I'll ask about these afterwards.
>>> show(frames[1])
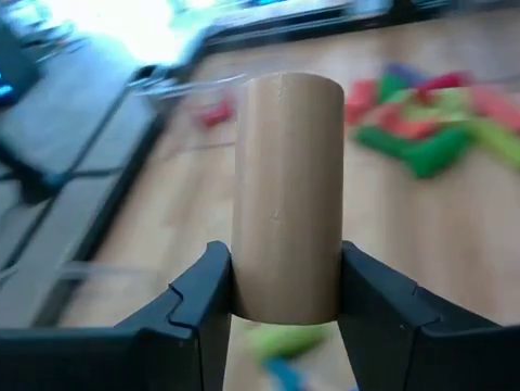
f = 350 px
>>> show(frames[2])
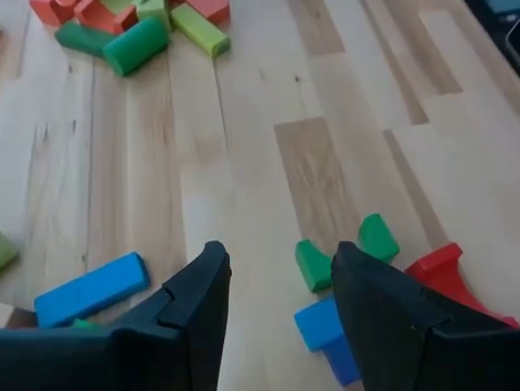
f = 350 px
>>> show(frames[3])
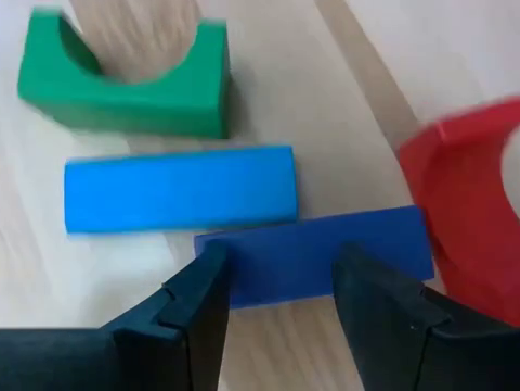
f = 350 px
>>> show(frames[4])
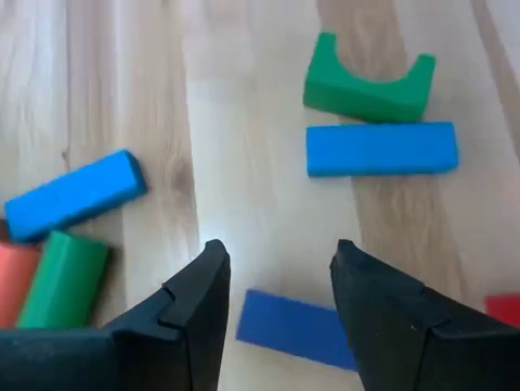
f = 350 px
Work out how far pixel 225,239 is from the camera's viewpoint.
Pixel 225,239 sits about 0.193 m away.
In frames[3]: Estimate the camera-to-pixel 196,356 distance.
Somewhere near 0.064 m.
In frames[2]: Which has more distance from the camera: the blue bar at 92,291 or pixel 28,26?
Pixel 28,26 is deeper.
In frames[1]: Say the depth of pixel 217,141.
I'd say 0.499 m.
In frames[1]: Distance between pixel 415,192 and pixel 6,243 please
About 2.043 m, straight-line.
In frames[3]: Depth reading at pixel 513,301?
0.104 m.
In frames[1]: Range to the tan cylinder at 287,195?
The tan cylinder at 287,195 sits about 0.082 m away.
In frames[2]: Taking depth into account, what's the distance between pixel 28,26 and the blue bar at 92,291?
That's roughly 0.334 m.
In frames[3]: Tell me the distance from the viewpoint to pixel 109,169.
0.112 m or so.
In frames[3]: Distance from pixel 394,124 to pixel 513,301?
0.070 m or so.
